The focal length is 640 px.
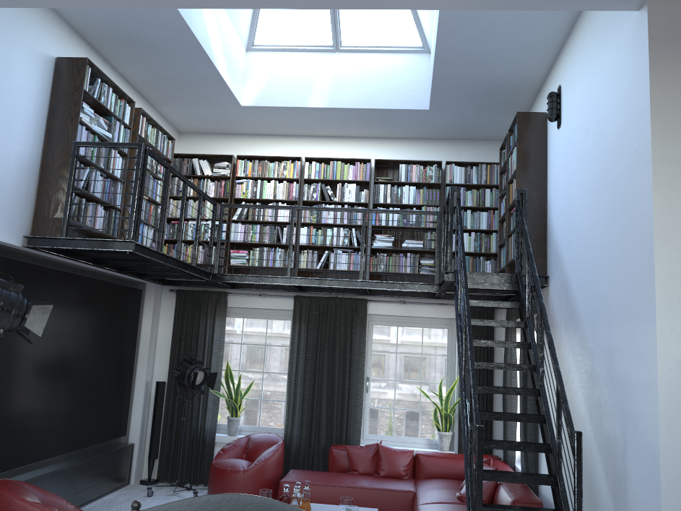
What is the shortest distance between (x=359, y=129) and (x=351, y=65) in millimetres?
918

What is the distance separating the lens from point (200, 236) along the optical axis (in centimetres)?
819

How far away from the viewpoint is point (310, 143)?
28.0ft

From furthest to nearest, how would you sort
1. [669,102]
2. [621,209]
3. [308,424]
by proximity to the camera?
[308,424] > [621,209] > [669,102]

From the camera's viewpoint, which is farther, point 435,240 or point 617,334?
point 435,240

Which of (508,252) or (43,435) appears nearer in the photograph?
(43,435)

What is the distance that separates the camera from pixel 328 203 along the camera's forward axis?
817 cm

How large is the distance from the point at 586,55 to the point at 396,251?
12.1 ft

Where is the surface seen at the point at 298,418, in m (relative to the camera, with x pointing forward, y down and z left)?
(7.91, 1.99, 0.51)

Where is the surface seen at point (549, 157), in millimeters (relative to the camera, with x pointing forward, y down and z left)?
(6089, -934, -2000)

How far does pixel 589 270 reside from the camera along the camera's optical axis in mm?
4614

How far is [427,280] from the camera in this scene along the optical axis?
810 cm

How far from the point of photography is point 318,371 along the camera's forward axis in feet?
26.1

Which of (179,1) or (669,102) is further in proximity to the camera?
(179,1)

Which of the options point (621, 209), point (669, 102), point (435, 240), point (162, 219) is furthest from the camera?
point (435, 240)

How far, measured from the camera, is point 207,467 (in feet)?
26.0

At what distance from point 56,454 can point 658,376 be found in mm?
5436

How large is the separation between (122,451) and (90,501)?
2.60 feet

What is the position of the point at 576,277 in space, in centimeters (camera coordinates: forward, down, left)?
(496, 17, -183)

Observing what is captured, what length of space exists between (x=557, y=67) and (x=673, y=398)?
3.59 m

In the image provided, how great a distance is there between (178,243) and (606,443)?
13.8ft

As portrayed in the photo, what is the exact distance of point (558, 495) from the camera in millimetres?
4146

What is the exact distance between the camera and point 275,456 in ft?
23.7
